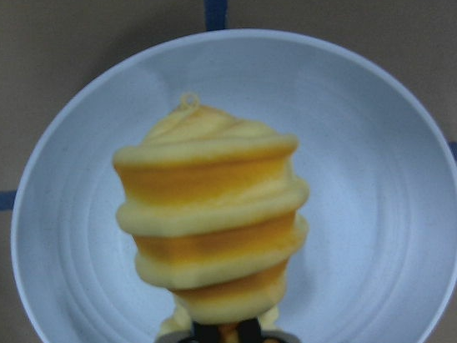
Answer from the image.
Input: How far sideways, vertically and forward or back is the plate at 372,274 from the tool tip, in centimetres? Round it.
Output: right: 8 centimeters, up: 0 centimeters and forward: 4 centimeters
